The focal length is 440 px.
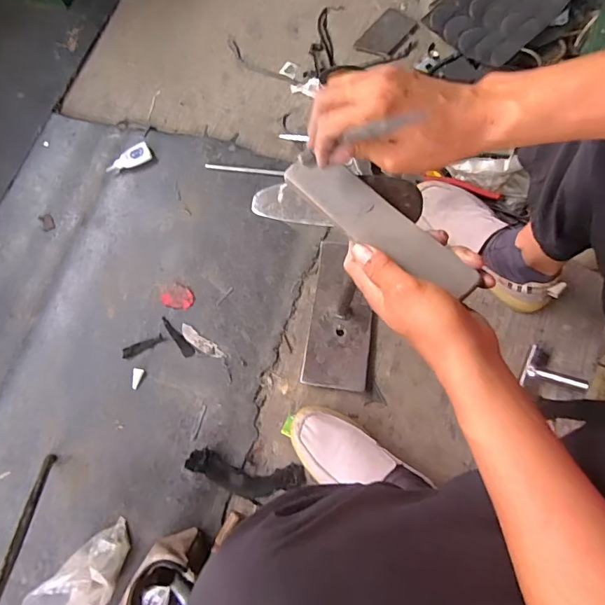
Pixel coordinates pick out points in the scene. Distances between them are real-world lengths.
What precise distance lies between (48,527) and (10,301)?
37.4 cm

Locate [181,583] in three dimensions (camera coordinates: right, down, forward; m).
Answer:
(-0.154, 0.351, 0.569)

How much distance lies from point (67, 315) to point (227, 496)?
40.1 cm

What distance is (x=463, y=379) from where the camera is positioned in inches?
12.23

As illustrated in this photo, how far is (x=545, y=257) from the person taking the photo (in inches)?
23.67

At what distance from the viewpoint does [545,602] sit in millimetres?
270

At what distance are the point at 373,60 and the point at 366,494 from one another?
828mm

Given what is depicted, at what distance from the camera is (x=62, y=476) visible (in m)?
0.670

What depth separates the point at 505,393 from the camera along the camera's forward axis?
0.308 metres

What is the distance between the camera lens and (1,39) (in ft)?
2.699

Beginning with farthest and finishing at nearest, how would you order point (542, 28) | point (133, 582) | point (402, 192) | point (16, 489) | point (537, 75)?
point (542, 28) > point (16, 489) > point (133, 582) > point (402, 192) > point (537, 75)

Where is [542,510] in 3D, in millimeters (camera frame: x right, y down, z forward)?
(139, 121, 277)

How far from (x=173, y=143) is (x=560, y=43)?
705mm

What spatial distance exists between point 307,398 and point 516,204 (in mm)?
463

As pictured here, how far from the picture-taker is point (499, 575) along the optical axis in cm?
29.0

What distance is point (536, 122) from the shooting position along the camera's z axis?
31.6 centimetres

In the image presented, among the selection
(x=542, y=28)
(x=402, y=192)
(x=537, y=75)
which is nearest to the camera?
(x=537, y=75)

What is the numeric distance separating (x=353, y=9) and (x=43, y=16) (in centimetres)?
64.7

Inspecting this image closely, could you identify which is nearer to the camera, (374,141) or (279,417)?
(374,141)

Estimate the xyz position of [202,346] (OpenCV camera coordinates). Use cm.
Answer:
(-16.5, 7.0, 71.9)

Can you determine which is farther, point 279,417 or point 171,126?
point 171,126

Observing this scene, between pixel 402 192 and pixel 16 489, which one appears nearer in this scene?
pixel 402 192

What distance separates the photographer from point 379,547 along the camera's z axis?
0.280 metres
